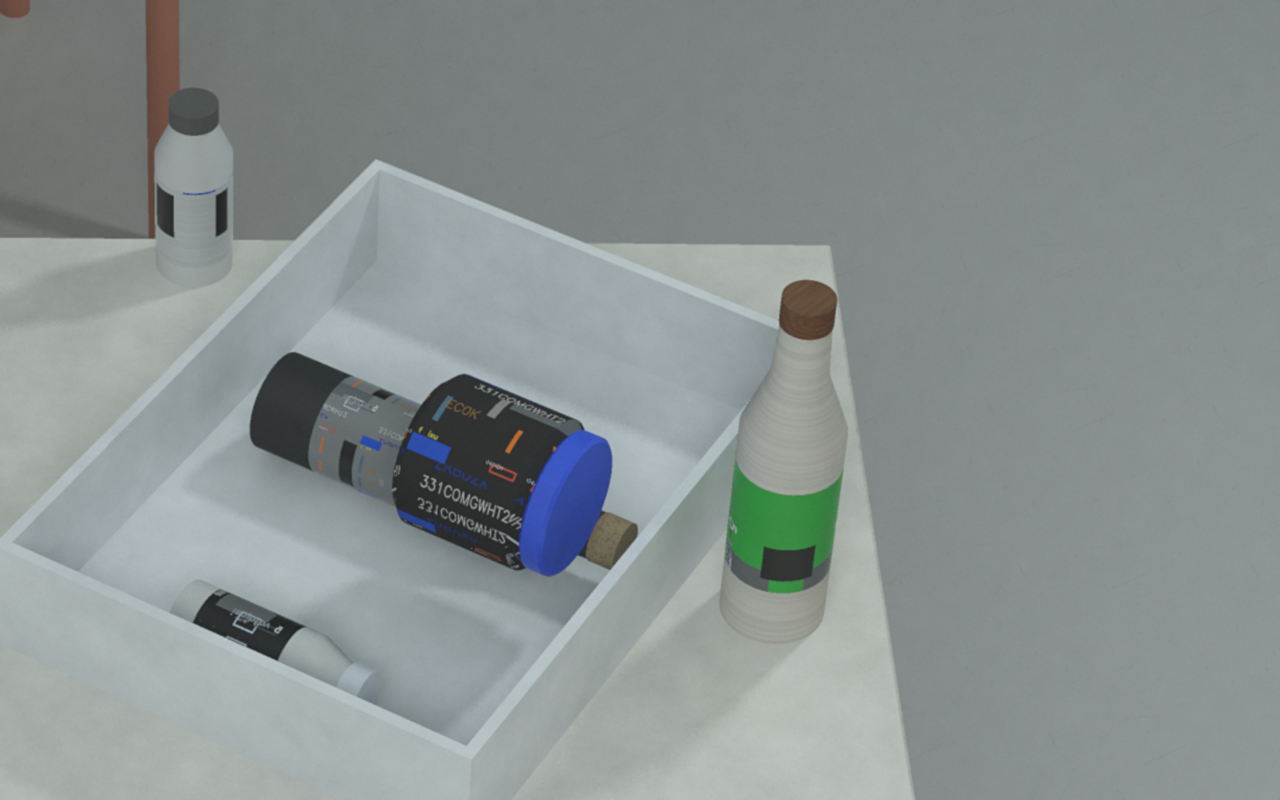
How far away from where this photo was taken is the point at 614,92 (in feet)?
12.923

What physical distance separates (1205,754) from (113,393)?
3.798ft

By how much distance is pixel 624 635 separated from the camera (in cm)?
237.4

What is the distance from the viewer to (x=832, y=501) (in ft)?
7.706

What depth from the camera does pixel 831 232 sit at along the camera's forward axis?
3.808m

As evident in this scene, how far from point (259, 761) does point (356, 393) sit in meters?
0.244

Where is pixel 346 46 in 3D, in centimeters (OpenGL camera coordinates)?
(-27.2, 32.8, -396.4)

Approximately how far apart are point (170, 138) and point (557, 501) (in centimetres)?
39.5

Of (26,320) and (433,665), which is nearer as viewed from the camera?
(433,665)

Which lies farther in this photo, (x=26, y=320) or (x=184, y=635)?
(x=26, y=320)

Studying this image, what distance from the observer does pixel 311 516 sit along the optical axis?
96.59 inches

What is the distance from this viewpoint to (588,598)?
91.16 inches

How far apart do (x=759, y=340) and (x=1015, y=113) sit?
1.494 meters

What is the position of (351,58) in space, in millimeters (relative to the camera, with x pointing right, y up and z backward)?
(-267, 316, -3951)

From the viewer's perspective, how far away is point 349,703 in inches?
88.38

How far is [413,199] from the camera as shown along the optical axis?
258.0cm

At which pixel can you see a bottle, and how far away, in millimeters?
[787, 480], 2322 millimeters

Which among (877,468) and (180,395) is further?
(877,468)
